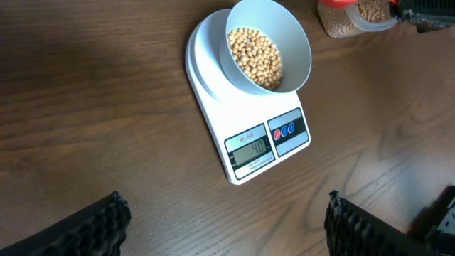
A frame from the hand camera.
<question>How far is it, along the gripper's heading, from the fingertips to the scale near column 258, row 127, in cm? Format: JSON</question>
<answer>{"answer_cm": 21.4}</answer>
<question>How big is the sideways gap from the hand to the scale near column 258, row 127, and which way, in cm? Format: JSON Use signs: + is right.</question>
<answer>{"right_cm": 4.0}</answer>
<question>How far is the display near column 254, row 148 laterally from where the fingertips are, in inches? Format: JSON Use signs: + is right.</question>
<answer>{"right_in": 1.4}</answer>
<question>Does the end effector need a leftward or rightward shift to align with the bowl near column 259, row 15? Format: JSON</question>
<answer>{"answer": "right"}</answer>
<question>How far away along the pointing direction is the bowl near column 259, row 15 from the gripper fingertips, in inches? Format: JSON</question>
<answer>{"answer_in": 10.3}</answer>
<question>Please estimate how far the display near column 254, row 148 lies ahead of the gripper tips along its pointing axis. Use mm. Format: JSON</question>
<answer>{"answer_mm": 197}</answer>
